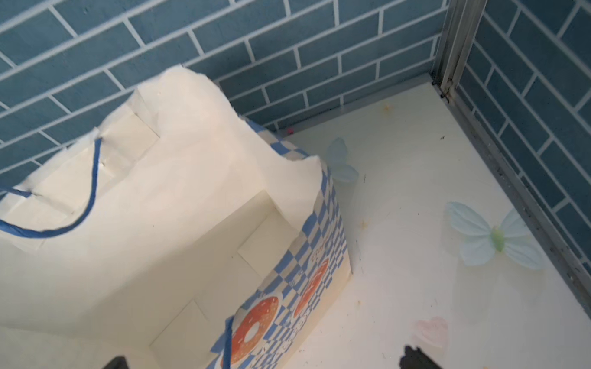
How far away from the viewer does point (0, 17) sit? 296 millimeters
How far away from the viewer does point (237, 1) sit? 360 millimeters
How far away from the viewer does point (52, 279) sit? 253 millimeters
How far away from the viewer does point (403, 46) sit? 504 millimeters
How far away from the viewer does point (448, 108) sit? 506 millimeters
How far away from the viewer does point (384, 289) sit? 397 millimeters
